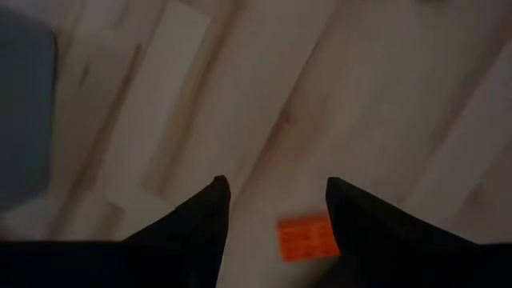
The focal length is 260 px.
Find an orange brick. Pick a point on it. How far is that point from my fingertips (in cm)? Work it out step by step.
Where the fingertips would meet: at (281, 191), depth ~ 11.0 cm
Orange brick: at (306, 238), depth ~ 22.8 cm
Ahead = object depth - fingertip depth = 22.8 - 11.0 = 11.8 cm
Right of the fingertips ~ 3.3 cm
Down from the fingertips ~ 6.3 cm
Distance = sqrt(ahead**2 + right**2 + down**2) = sqrt(11.8**2 + 3.3**2 + 6.3**2) = 13.8 cm
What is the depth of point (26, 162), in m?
0.232
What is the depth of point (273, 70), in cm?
23.1
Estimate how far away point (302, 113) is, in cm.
23.4
